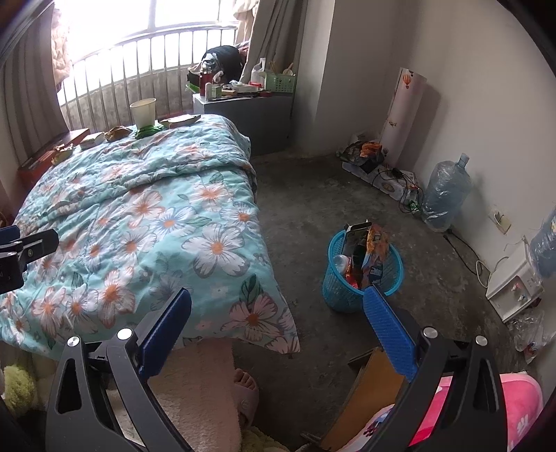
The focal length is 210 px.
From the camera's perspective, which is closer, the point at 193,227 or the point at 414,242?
the point at 193,227

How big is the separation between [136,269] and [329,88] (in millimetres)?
1388

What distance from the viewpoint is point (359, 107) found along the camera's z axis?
1.293m

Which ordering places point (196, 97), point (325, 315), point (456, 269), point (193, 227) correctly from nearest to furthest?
point (193, 227), point (325, 315), point (456, 269), point (196, 97)

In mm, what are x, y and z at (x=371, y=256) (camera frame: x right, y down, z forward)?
(272, 75, 558)

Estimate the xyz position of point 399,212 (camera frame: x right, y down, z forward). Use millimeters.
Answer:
(739, -103, 1119)

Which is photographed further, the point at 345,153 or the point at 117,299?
the point at 345,153

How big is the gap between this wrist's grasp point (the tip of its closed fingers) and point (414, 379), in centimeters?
9.7

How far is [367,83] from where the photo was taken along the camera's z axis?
1.157 metres

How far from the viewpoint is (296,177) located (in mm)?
1240

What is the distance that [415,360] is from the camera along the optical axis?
5.4 cm

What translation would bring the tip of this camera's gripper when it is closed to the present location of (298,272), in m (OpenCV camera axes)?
(0.085, 0.125, 0.673)

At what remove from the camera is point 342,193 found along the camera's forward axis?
3.840ft

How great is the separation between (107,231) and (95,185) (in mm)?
143

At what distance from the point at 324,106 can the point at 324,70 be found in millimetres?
257

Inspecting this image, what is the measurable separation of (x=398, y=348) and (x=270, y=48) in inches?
64.37

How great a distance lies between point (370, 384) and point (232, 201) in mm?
550

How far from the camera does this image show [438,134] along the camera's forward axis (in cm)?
99.8

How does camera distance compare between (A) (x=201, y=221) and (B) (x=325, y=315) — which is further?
(B) (x=325, y=315)

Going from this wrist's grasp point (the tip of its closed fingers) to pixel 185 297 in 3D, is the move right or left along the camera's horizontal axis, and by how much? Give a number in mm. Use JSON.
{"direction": "left", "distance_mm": 47}

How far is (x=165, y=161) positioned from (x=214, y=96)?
956 mm

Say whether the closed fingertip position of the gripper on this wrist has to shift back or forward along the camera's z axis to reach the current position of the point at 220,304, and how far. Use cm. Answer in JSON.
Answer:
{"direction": "forward", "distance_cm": 6.9}

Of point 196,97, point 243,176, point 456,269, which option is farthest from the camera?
point 196,97

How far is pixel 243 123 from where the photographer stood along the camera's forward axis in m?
1.144

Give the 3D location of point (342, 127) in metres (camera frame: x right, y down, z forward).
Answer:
(0.480, -0.738, 1.369)

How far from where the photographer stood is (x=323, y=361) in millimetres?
577

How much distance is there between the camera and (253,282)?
21.3 centimetres
